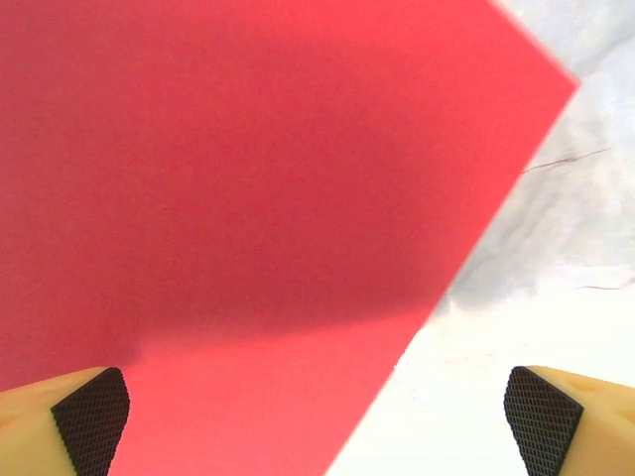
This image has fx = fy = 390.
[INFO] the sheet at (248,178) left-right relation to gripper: left
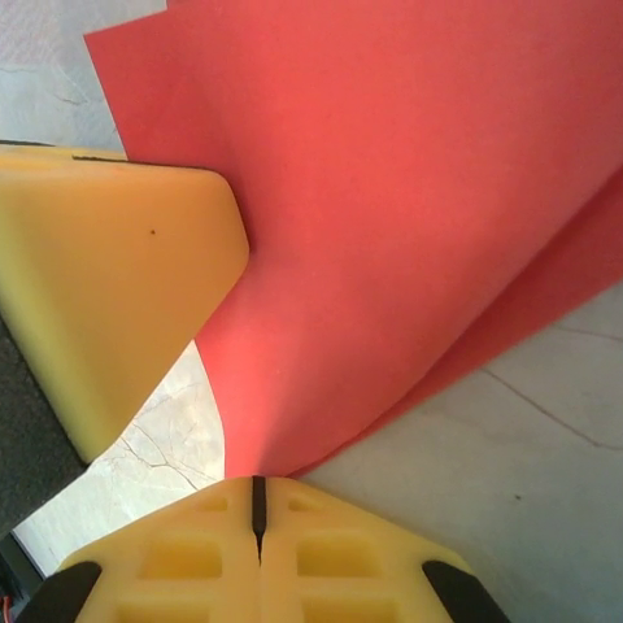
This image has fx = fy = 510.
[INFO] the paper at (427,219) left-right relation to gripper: right
